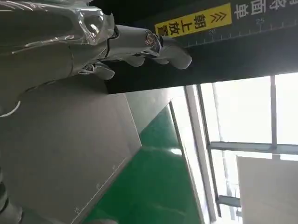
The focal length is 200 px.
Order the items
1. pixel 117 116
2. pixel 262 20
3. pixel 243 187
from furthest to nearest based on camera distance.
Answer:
1. pixel 243 187
2. pixel 117 116
3. pixel 262 20

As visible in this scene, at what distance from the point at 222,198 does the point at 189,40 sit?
2945 mm

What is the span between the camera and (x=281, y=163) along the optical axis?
1.997 m

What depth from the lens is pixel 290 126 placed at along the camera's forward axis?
1928mm

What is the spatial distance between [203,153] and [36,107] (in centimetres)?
258.8

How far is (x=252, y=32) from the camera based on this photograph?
215mm

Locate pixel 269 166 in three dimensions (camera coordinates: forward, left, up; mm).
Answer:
(2071, -1224, -560)

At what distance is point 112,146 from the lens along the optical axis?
0.367m

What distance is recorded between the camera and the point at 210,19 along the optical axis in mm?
228

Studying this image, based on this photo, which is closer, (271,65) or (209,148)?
(271,65)

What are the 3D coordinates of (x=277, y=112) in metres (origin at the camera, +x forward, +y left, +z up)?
(1.936, -1.219, -0.007)

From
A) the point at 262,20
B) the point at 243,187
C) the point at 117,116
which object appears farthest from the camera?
the point at 243,187

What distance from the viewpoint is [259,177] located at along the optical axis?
2.159m

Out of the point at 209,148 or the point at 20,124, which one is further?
the point at 209,148

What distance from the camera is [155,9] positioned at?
25.2cm

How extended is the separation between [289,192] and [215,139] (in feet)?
2.986

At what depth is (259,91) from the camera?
198.4 cm

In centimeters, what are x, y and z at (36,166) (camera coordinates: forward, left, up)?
(22.8, 13.3, -6.5)

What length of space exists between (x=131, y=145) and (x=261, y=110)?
78.98 inches

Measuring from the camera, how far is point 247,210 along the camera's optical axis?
2.346 meters

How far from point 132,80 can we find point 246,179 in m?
2.356

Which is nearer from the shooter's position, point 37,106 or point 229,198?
point 37,106

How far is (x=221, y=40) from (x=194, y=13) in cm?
4.4
